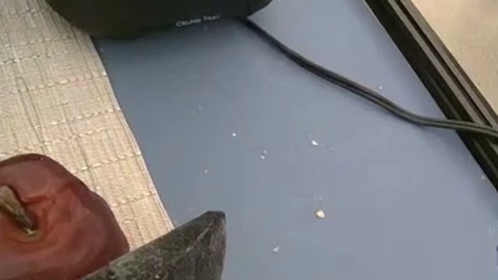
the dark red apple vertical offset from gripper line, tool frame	Down: 21 mm.
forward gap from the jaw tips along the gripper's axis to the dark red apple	31 mm.
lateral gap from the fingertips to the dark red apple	Left: 108 mm.
